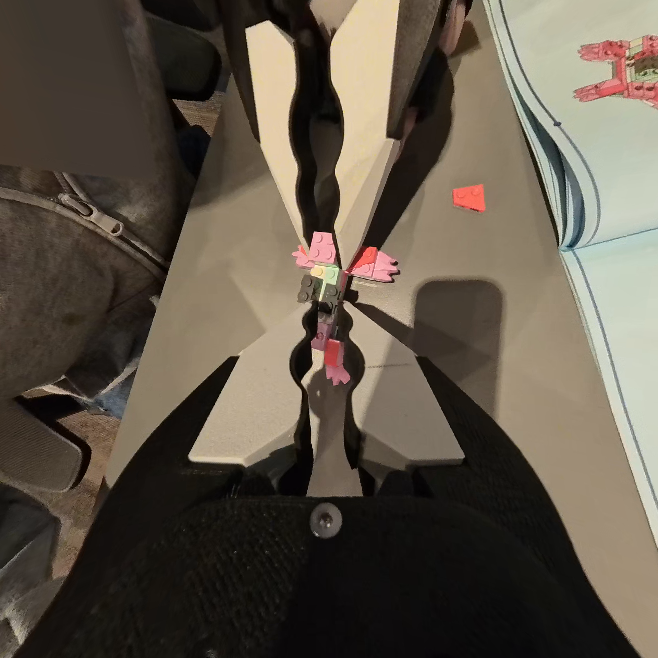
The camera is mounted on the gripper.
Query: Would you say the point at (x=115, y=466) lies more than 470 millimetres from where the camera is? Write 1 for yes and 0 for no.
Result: 0
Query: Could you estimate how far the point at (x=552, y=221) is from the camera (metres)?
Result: The distance from the camera to the point at (x=552, y=221) is 0.154 metres.
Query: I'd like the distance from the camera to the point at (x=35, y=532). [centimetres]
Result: The point at (x=35, y=532) has a depth from the camera of 17.7 centimetres.
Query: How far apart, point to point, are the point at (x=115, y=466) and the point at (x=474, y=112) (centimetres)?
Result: Measured point to point, the point at (x=115, y=466) and the point at (x=474, y=112) are 35.5 centimetres apart.
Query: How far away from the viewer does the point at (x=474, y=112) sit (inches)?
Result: Along the camera's viewing axis, the point at (x=474, y=112) is 6.5 inches out.
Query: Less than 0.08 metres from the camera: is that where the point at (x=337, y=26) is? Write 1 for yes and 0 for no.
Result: 0
